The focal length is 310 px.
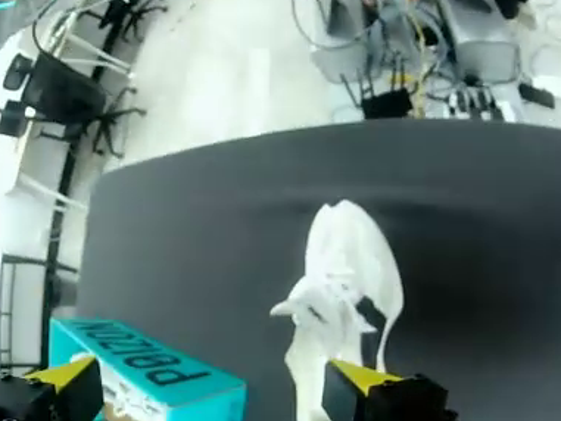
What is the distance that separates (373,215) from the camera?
15.17 inches

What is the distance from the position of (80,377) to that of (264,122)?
5.004 feet

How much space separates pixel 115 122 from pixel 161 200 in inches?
85.32

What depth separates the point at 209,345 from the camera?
460mm

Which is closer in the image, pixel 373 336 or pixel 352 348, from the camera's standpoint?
pixel 352 348

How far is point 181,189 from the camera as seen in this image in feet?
1.89

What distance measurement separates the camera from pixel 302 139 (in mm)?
466

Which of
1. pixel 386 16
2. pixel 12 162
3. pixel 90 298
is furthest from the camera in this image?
pixel 12 162

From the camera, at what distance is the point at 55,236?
2.43 meters

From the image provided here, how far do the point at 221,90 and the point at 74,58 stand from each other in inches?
79.91

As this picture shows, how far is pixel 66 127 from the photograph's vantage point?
6.208ft

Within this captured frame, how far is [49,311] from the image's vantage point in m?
2.33

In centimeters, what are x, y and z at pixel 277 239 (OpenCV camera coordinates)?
(-0.4, 4.1, 44.7)

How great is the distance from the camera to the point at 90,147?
2504mm

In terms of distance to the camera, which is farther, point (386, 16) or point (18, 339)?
point (18, 339)

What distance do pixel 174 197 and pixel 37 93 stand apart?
1.77 meters

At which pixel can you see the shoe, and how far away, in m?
(339, 311), 0.276 m

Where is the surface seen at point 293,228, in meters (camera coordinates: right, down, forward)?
(0.019, 0.026, 0.438)
